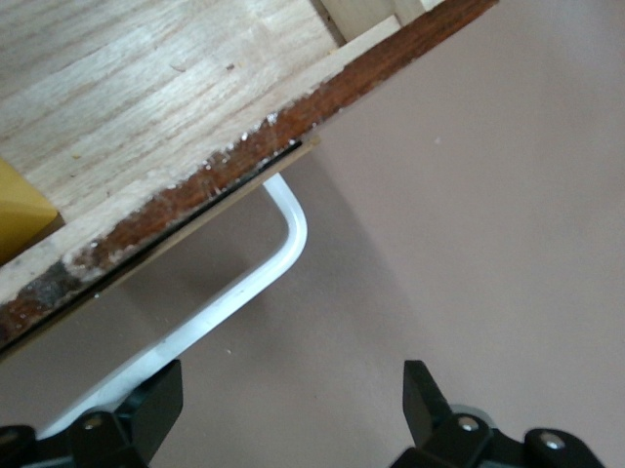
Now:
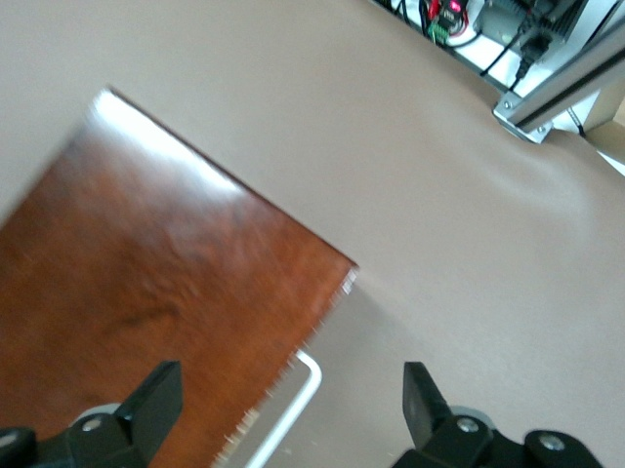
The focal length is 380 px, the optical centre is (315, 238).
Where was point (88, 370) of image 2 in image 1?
out of view
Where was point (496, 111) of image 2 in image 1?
out of view
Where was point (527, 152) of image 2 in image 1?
out of view
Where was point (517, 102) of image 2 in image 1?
out of view
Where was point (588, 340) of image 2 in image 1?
[564, 268]
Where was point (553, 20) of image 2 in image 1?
out of view
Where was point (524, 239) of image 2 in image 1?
[532, 98]
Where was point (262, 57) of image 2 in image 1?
out of view
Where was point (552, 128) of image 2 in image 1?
out of view
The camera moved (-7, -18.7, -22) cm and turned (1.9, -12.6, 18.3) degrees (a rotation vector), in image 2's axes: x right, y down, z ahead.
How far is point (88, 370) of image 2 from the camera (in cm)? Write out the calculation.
Same point in image 1: out of view, so can't triangulate
Estimated depth ≈ 29.4 cm
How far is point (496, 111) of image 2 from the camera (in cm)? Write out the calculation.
Same point in image 1: out of view, so can't triangulate
Estimated depth ≈ 53.5 cm
